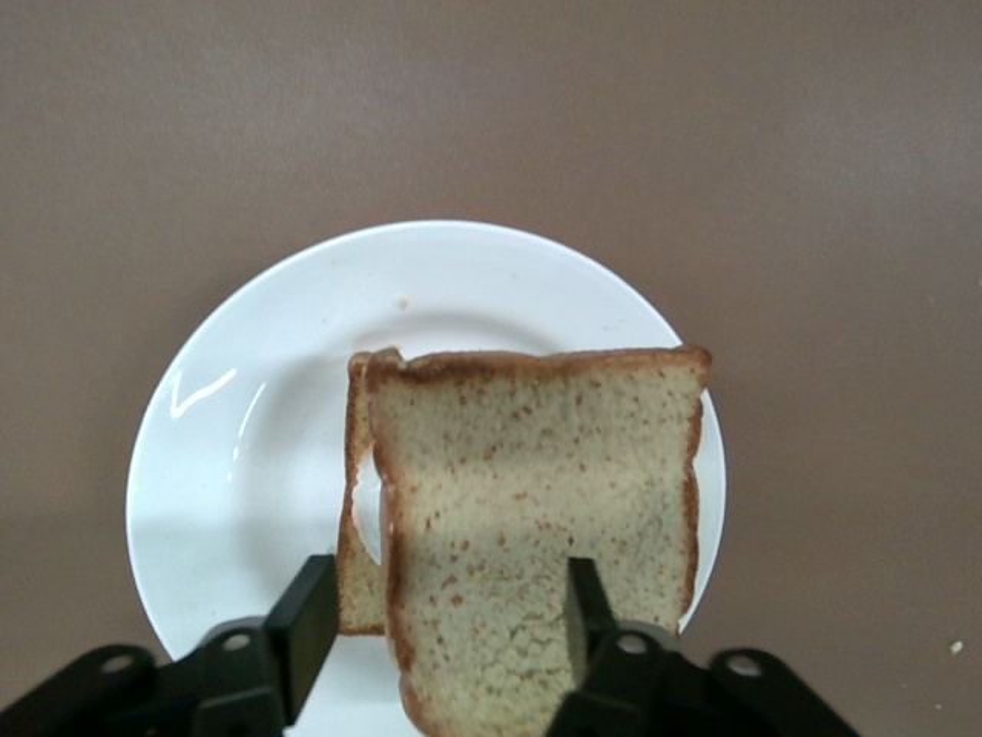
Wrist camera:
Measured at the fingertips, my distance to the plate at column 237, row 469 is 11.1 cm.
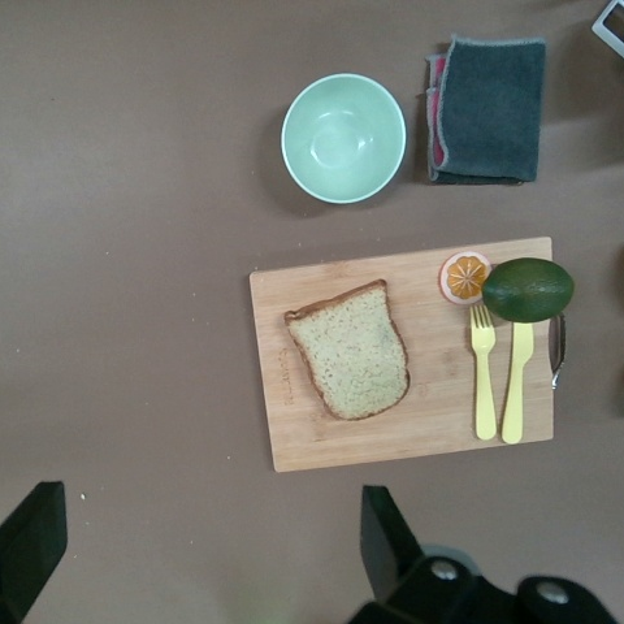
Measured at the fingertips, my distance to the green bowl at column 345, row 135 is 44.5 cm.
